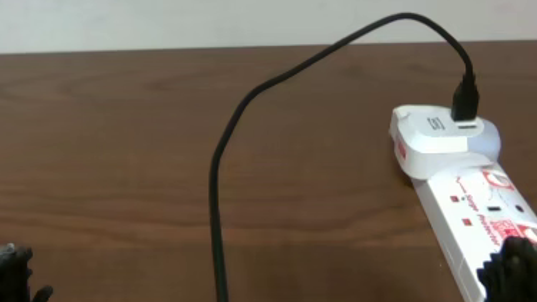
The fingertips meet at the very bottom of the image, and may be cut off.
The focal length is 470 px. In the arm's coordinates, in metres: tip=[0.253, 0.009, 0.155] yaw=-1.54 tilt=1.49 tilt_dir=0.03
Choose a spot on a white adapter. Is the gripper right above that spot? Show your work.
White adapter: at (446, 149)
Going straight down, the gripper lands: below the picture
Error right in the picture: about 0.131 m
Error up in the picture: about 0.207 m
Picture right, in the arm's axes = (cos(yaw), sin(yaw)) = (cos(-1.54), sin(-1.54)) = (0.031, -1.000)
Picture up, in the arm's axes = (-sin(yaw), cos(yaw)) = (1.000, 0.031)
Move = error right * picture right + error up * picture up = 0.131 * (0.031, -1.000) + 0.207 * (1.000, 0.031) = (0.211, -0.125) m
New position = tip + move = (0.253, 0.009) + (0.211, -0.125) = (0.464, -0.116) m
Length of the move = sqrt(0.211^2 + (-0.125)^2) = 0.245 m
Lined up (within 0.02 m)? 0.245 >= 0.02, so no
